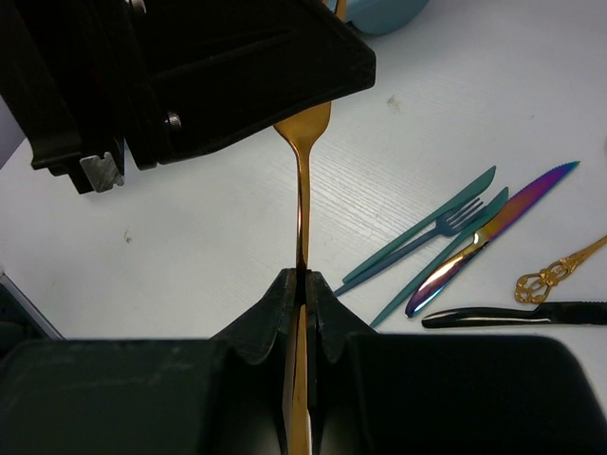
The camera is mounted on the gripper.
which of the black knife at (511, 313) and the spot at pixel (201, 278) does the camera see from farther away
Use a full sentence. Between the spot at pixel (201, 278) and the black knife at (511, 313), the one that lies farther from the camera is the spot at pixel (201, 278).
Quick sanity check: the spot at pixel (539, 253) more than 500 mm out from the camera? No.
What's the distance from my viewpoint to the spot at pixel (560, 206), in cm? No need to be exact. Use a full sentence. The estimated depth of the spot at pixel (560, 206) from the camera is 34 cm.
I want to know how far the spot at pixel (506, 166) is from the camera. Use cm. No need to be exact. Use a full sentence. From the lens, the spot at pixel (506, 166) is about 36 cm away.
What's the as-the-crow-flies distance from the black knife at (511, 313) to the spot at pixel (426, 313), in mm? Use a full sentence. The direct distance between the black knife at (511, 313) and the spot at pixel (426, 313) works out to 71 mm.
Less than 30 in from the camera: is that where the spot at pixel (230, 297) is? Yes.
